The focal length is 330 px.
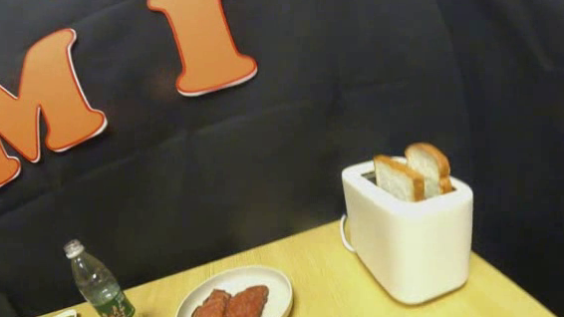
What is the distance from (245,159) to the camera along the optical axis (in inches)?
24.55

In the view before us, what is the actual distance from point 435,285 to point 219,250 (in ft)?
1.51

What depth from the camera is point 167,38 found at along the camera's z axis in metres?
0.55

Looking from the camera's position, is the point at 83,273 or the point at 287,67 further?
the point at 287,67

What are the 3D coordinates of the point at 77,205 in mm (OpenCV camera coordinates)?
(-434, 84, 576)

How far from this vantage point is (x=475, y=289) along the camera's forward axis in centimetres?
33.3

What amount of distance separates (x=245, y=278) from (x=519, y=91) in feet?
2.24

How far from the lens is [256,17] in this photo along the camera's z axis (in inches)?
22.60

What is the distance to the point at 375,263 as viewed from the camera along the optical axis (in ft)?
1.32

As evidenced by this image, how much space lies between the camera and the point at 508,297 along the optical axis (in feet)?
0.97

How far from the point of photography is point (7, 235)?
1.804 feet

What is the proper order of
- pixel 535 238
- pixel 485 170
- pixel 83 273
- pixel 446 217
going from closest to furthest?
1. pixel 446 217
2. pixel 83 273
3. pixel 535 238
4. pixel 485 170

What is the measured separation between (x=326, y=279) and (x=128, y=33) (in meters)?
0.62

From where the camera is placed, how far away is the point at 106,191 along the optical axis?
0.58 meters

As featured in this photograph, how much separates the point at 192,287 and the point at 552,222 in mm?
735

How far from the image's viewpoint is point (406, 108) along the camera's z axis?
2.144 ft

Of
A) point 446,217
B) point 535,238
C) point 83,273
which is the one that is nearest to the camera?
point 446,217

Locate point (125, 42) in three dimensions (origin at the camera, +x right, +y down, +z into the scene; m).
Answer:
(-0.291, -0.277, 0.534)

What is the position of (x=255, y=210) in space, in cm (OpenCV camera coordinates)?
(-5.4, 12.0, 64.4)

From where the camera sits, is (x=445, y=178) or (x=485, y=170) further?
(x=485, y=170)

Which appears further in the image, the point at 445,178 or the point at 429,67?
the point at 429,67

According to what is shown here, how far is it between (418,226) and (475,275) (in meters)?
0.17

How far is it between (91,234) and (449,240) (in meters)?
0.67
